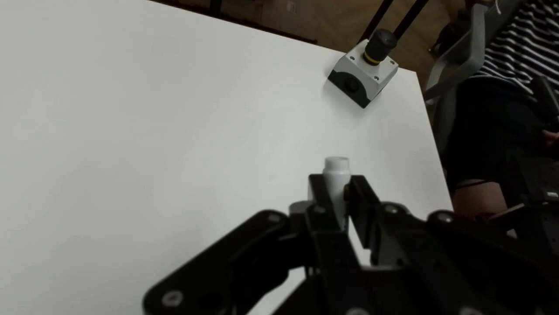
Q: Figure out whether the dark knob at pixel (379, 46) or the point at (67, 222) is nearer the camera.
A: The point at (67, 222)
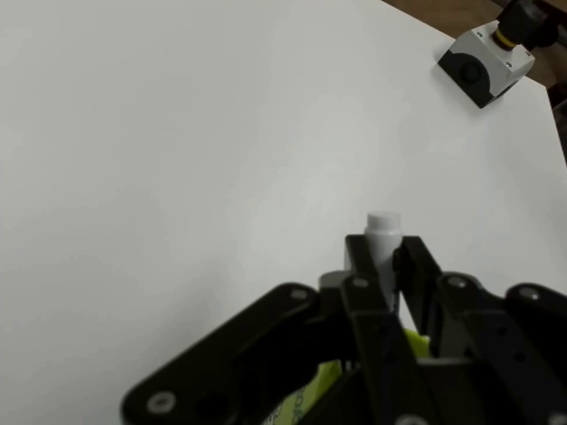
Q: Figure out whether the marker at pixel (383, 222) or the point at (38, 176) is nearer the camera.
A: The marker at pixel (383, 222)
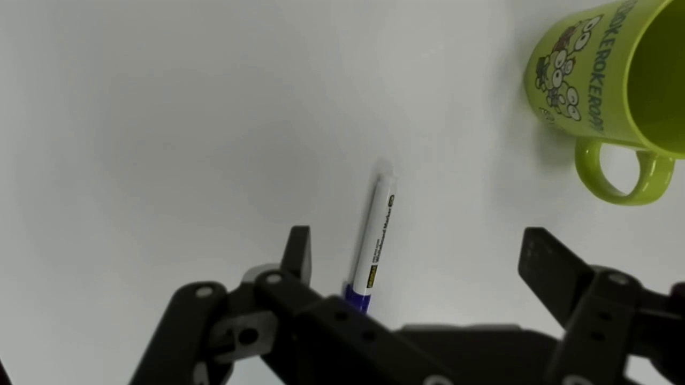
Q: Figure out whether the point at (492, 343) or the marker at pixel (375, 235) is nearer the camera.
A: The point at (492, 343)
